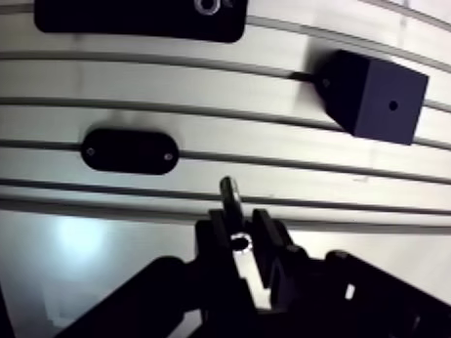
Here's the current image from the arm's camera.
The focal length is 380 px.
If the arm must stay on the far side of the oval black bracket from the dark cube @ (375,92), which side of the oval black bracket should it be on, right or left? left
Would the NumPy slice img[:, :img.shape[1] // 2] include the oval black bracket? yes
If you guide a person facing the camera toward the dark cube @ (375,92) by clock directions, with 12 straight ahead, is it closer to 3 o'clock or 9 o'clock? 9 o'clock
